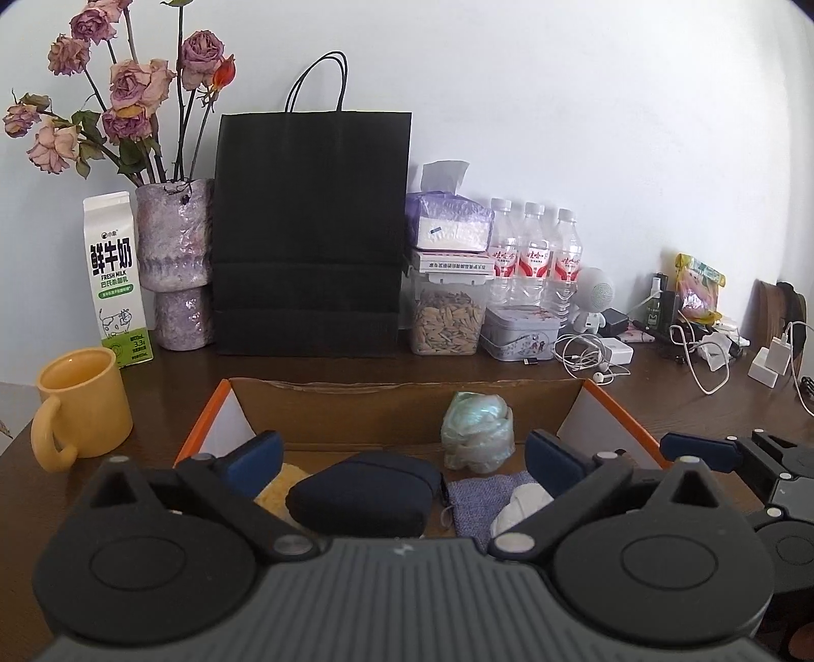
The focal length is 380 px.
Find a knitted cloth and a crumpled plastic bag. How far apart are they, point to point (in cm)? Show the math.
Knitted cloth: at (481, 499), depth ≈ 26.8 cm
Crumpled plastic bag: at (475, 431), depth ≈ 28.8 cm
Gap across the image ≈ 5.1 cm
Depth gap = 28.8 − 26.8 = 2.0 cm
Distance = √(gap across the image² + depth gap²) = √(5.1² + 2.0²) = 5.5 cm
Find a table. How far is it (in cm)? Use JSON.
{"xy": [168, 386], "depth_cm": 39.9}
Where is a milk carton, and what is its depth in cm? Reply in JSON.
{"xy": [115, 280], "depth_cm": 38.3}
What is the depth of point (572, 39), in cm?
48.4
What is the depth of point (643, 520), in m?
0.06
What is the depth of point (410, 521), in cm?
16.6
